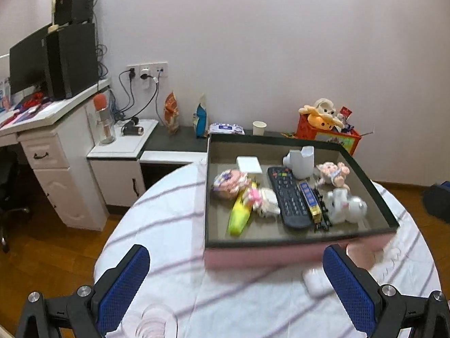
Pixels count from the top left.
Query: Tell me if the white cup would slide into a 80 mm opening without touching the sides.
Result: yep
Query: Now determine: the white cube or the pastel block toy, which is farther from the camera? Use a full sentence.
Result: Ranking the white cube and the pastel block toy by depth, the farther comes out as the white cube.
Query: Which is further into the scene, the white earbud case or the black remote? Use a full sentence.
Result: As for the white earbud case and the black remote, the farther away is the black remote.
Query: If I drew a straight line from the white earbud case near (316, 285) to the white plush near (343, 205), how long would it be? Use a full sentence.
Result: The distance separating the white earbud case and the white plush is roughly 130 mm.
